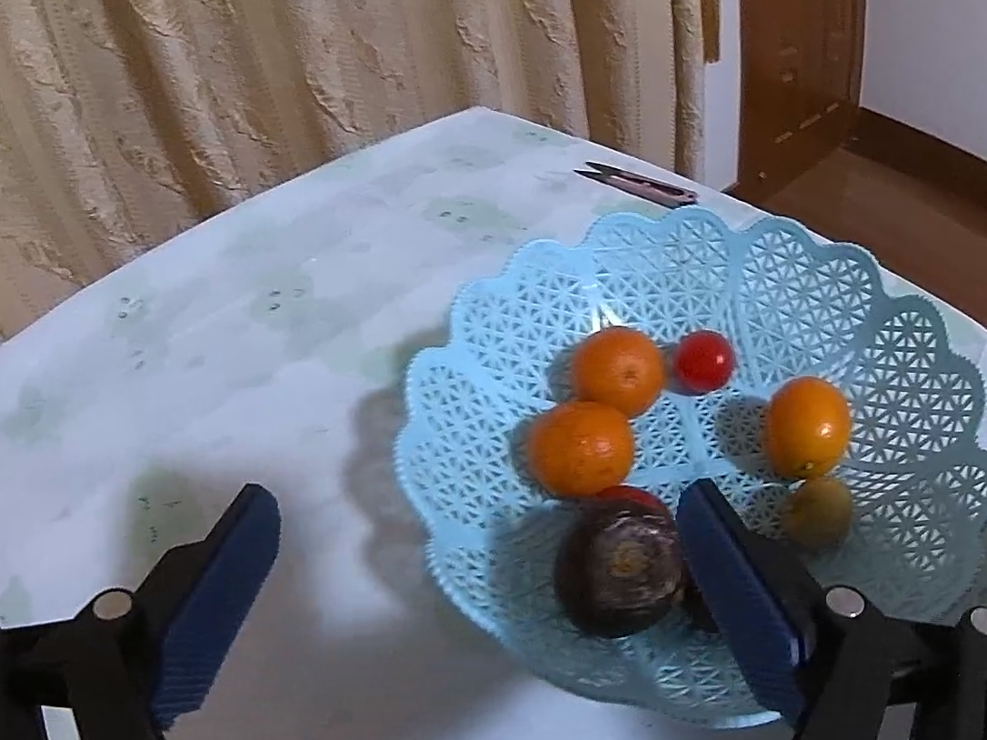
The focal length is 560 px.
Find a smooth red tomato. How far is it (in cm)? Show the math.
Pixel: (704, 358)
Endpoints: (702, 330), (702, 395)
Size in pixels = 395 − 330 = 65 px
Actual size ≈ 2.7 cm
Depth = focal length × actual size ÷ size in pixels = 560 × 2.7 ÷ 65 = 23.3 cm
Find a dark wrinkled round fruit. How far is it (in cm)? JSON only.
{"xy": [621, 567], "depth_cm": 14.4}
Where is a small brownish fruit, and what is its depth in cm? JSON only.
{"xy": [816, 508], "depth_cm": 15.7}
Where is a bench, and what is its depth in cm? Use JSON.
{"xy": [266, 372], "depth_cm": 29.8}
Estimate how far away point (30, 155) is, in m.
0.45
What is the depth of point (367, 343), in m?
0.30
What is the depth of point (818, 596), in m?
0.07
